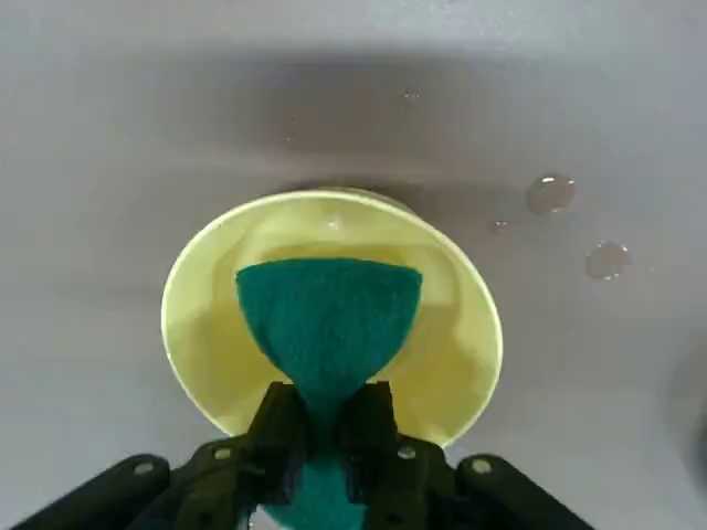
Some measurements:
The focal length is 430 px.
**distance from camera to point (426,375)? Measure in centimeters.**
17.8 centimetres

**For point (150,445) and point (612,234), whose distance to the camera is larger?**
point (150,445)

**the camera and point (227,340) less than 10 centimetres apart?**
no

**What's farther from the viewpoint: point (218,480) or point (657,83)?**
point (657,83)

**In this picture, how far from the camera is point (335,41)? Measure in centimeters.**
14.7 centimetres

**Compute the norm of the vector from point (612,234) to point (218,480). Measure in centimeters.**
16.2 centimetres

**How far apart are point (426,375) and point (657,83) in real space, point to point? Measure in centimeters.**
13.5 centimetres

